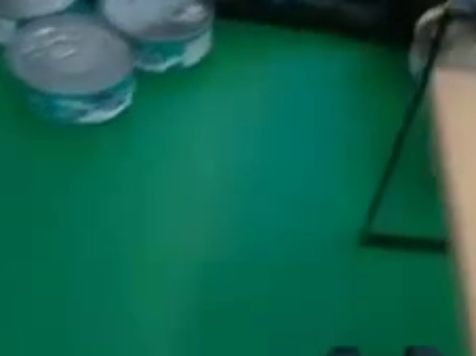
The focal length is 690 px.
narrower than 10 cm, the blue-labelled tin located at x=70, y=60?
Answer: Yep.
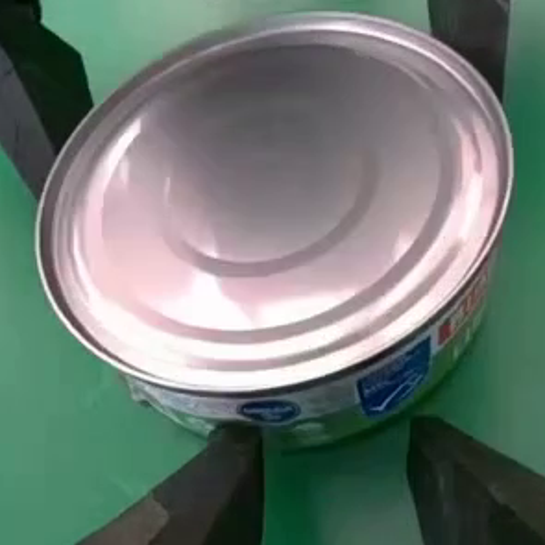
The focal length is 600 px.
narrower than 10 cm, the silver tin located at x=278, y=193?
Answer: Yep.
